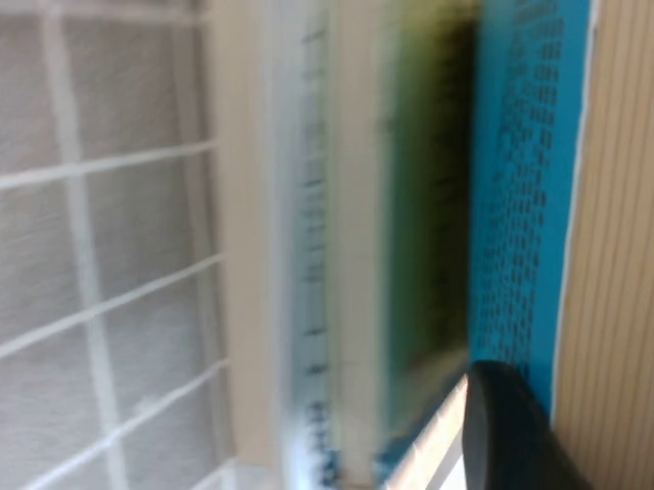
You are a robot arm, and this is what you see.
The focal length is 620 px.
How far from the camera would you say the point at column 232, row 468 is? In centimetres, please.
24.0
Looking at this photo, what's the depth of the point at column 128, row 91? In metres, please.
0.181
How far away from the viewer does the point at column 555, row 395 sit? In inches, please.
5.1
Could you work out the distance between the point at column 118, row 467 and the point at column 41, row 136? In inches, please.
4.0
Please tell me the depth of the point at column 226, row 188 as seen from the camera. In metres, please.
0.217
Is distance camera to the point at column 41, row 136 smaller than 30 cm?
yes
